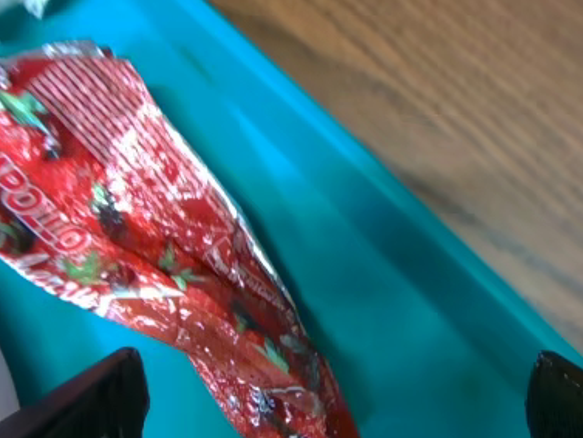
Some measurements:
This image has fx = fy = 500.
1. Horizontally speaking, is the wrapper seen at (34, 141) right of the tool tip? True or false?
False.
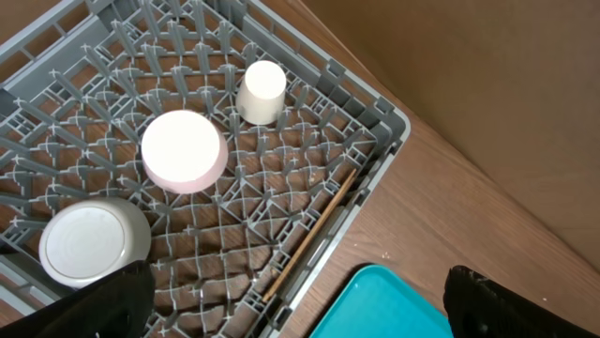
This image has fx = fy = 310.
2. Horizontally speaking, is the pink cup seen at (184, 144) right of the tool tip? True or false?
False.
